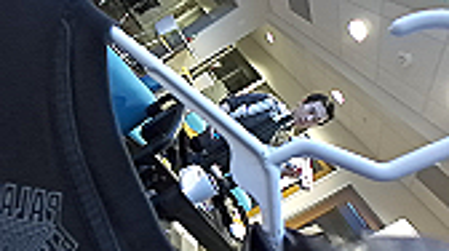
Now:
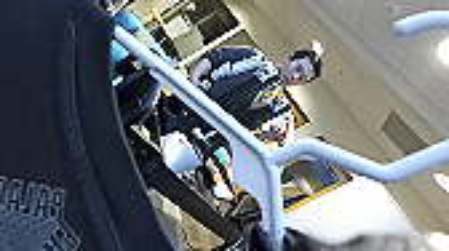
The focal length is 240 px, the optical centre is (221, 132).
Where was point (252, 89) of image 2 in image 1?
[265, 129]
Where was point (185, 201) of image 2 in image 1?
[202, 233]
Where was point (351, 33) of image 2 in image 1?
[368, 81]
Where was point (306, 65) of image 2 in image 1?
[319, 108]
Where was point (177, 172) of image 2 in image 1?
[194, 201]
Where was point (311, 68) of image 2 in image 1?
[324, 110]
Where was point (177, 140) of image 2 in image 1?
[196, 172]
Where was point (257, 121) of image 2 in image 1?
hidden
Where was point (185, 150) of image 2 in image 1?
[202, 181]
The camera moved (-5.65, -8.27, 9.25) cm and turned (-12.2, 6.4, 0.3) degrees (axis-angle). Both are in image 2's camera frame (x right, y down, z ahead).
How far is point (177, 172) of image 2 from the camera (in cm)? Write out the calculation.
Same point in image 1: (194, 201)
Lens distortion: small
Corrected for the turn = (194, 201) rotated by (12.2, -6.4, -0.3) degrees = (168, 149)
Shift in y = 149 − 172 = -23 px
Pixels from centre = 149 − 132 = 17 px
Depth = (focal length × move down − pixels from centre × move ahead) ÷ shift = (240 × (-8.27) − 17 × 9.25) ÷ (-23) = (-1984.8 − 157.25) ÷ (-23) = -2142.05 ÷ (-23) = 93.1 cm
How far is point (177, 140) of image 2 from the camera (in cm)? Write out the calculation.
Same point in image 1: (196, 172)
Lens distortion: small
Corrected for the turn = (196, 172) rotated by (12.2, -6.4, -0.3) degrees = (169, 121)
Shift in y = 121 − 140 = -19 px
Pixels from centre = 121 − 132 = -11 px
Depth = (focal length × move down − pixels from centre × move ahead) ÷ shift = (240 × (-8.27) − (-11) × 9.25) ÷ (-19) = (-1984.8 − (-101.75)) ÷ (-19) = -1883.05 ÷ (-19) = 99.1 cm
